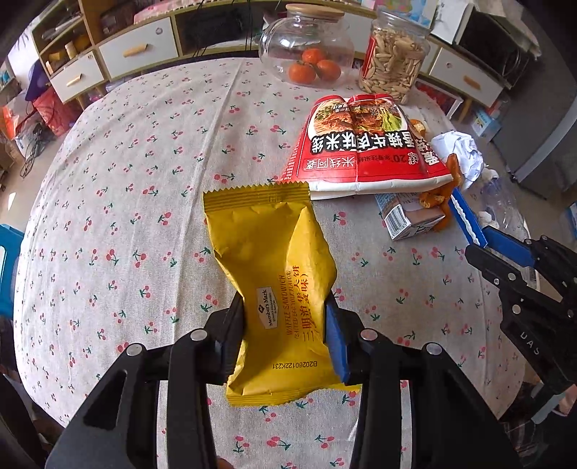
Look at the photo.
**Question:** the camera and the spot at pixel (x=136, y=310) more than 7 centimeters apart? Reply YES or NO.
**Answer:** YES

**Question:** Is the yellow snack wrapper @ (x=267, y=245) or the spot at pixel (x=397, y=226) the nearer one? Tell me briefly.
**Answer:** Closer: the yellow snack wrapper @ (x=267, y=245)

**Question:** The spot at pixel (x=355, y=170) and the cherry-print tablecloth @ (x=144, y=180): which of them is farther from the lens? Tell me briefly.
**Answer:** The cherry-print tablecloth @ (x=144, y=180), it's more distant.

